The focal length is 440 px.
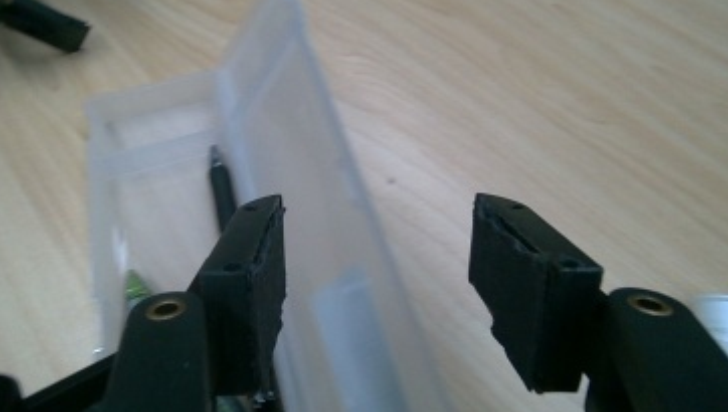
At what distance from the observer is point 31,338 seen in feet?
0.62

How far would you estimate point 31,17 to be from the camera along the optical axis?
241mm

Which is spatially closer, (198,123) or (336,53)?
(198,123)

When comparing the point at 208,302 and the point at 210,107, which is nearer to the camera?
the point at 208,302

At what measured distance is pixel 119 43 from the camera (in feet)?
0.89

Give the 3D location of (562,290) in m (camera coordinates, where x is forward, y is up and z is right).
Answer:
(0.071, -0.013, 0.031)

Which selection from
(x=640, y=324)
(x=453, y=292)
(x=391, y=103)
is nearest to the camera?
(x=640, y=324)

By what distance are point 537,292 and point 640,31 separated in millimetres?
297

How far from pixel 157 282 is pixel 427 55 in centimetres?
20.4

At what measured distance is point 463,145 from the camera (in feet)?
0.81

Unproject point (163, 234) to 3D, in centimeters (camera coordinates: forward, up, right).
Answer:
(21.4, -1.4, -10.0)

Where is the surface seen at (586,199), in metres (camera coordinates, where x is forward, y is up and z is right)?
(0.232, 0.003, 0.115)

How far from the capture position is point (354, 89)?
26.1 centimetres

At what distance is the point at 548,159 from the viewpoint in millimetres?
243

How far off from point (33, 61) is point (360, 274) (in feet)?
0.81

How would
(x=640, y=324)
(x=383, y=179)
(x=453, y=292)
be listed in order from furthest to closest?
(x=383, y=179), (x=453, y=292), (x=640, y=324)

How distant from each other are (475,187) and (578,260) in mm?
163

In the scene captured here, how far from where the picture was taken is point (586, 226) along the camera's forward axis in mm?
225

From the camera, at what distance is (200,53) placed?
0.27 metres

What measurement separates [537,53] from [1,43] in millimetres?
347

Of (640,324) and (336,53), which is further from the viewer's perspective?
(336,53)

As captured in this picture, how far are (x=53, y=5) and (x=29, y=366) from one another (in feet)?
0.80

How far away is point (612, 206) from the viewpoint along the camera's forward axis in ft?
0.76
